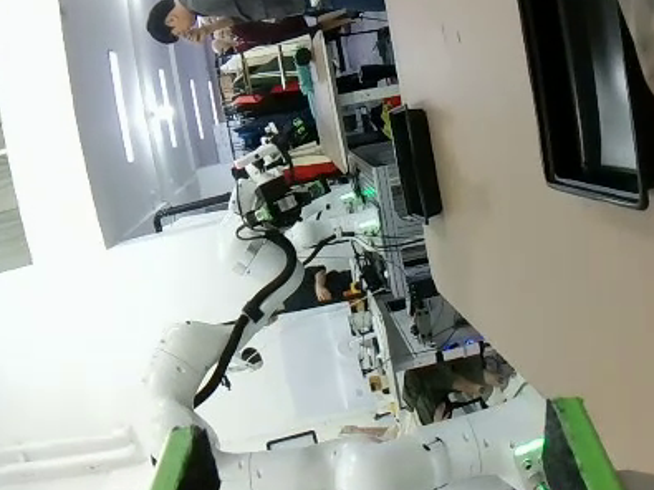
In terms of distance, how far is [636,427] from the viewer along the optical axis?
0.41 metres

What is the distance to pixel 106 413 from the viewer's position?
4718 millimetres

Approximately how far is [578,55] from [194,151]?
279.70 inches

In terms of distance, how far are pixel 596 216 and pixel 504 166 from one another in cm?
18.9

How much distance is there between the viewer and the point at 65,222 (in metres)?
4.33

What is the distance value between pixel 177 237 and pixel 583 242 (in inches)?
166.42

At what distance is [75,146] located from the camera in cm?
421.1

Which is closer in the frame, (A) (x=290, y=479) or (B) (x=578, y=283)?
(B) (x=578, y=283)

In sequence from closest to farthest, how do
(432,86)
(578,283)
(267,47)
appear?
1. (578,283)
2. (432,86)
3. (267,47)

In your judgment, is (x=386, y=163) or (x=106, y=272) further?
(x=106, y=272)

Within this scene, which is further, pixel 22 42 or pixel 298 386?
pixel 22 42

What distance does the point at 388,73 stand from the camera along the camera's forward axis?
339.9 cm

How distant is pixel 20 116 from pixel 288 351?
2943mm

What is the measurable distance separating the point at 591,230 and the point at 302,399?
2404mm

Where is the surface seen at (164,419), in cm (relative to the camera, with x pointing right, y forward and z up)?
(-27.3, 93.9, -28.3)

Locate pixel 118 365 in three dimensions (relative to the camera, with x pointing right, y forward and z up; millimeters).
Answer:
(-1717, 4628, -951)

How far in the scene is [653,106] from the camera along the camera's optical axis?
303mm

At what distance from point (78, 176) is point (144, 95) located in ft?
6.10

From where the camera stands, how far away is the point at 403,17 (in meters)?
0.91

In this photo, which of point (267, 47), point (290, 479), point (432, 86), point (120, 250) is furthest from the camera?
point (120, 250)

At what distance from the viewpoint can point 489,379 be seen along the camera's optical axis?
3.00 meters

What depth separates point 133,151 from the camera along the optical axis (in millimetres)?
5298

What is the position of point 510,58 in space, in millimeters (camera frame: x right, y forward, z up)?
(168, 524, 176)
